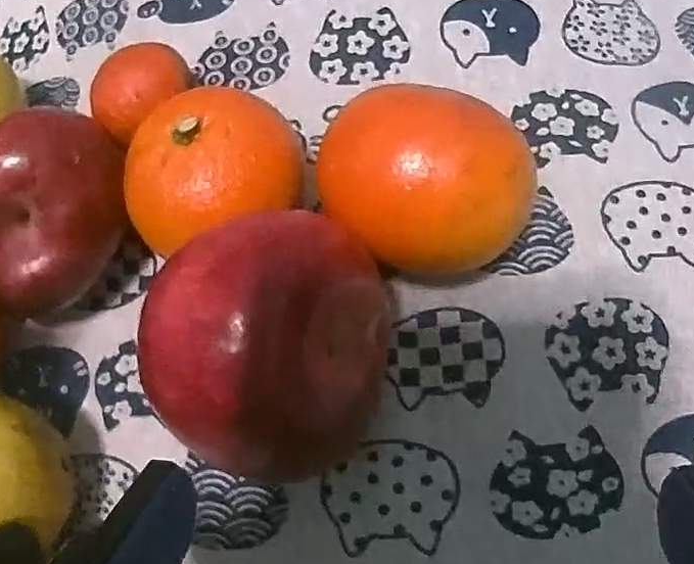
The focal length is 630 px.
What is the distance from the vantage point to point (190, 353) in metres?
0.144

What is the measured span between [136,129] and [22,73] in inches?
4.68

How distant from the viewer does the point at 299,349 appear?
0.146 metres

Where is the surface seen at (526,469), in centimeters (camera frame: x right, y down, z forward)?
(5.3, 5.7, 17.9)

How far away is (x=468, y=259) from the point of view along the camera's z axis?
17.7 cm

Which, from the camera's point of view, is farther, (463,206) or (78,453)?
(78,453)

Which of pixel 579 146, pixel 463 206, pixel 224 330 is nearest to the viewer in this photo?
pixel 224 330

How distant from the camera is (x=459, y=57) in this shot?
0.239m

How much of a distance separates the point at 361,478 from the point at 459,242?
0.255ft

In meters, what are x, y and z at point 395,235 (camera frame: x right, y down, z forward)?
(0.013, -0.013, 0.174)

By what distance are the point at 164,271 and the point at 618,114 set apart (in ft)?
0.575

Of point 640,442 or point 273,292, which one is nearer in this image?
point 273,292

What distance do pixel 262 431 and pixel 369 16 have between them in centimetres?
18.1

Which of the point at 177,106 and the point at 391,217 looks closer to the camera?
the point at 391,217

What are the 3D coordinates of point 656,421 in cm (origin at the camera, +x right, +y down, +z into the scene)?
(9.6, 4.3, 17.6)

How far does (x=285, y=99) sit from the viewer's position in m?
0.249

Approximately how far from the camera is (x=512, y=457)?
0.182 m

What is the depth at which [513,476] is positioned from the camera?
0.586ft

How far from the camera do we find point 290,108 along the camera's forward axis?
0.248 m

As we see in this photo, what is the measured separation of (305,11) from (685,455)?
227mm

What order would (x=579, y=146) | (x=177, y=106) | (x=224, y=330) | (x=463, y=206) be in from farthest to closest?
(x=579, y=146)
(x=177, y=106)
(x=463, y=206)
(x=224, y=330)

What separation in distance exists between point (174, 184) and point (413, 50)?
116 mm

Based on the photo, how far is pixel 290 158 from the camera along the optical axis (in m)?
0.197
